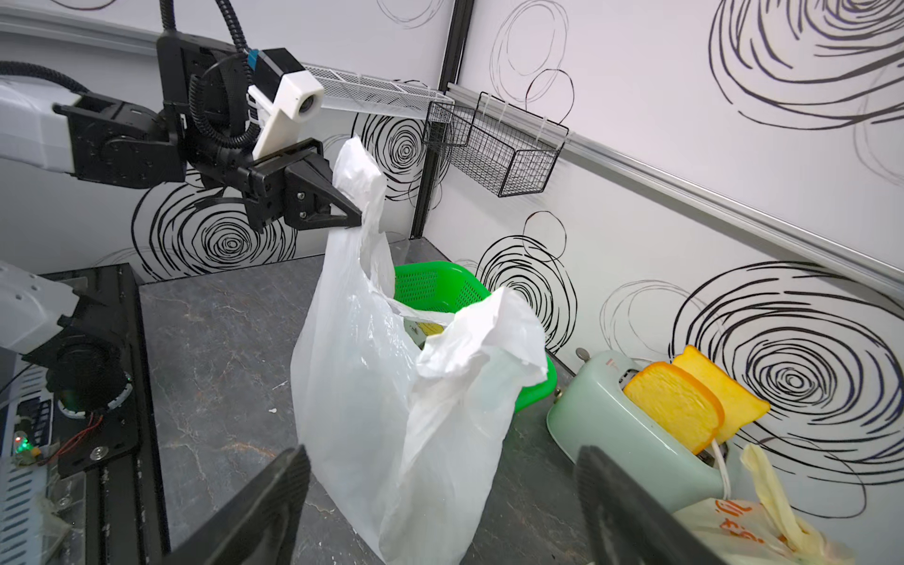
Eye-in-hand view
left or right for the bag at 751,532
Return JSON.
Answer: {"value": "right"}
In the end effector's frame, what's the up/down move from the current aim to the bag at 751,532, in centimetres? Return JSON. Positive means up.
Answer: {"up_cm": -27.1}
